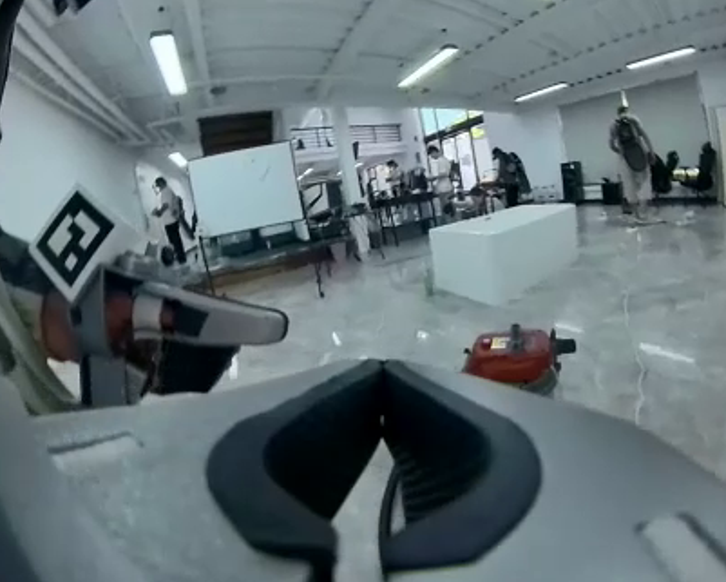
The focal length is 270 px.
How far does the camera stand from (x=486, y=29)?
2.19m

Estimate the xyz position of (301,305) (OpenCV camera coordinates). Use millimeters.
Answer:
(-620, 154, 2784)

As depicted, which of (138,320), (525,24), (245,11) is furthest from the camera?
(525,24)

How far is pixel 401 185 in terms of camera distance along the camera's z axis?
3.96 m

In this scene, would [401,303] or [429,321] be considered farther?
[401,303]

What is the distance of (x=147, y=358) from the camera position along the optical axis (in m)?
0.20

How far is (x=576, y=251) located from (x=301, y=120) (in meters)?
4.21

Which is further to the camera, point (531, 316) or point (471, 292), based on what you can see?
point (471, 292)

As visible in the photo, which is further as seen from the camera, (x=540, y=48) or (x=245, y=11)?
(x=540, y=48)

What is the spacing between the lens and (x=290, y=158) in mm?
2628

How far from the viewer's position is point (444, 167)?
3.71m

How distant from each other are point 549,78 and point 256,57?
4.88 meters

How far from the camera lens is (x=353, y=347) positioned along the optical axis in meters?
1.90

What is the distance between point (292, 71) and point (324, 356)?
3591mm

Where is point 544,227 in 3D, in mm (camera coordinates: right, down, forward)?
(1541, -482, 1996)

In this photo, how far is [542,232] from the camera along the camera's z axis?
199.7cm

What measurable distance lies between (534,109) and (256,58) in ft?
15.53

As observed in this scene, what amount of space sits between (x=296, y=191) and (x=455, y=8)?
2713 mm

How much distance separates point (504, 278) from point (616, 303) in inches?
32.47

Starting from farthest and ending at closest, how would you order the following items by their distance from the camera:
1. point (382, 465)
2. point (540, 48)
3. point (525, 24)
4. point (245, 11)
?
point (540, 48), point (525, 24), point (245, 11), point (382, 465)

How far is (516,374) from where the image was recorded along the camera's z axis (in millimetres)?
761

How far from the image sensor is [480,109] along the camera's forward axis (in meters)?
3.64

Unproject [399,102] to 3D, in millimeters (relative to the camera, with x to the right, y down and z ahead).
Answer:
(543, -2902, 3552)
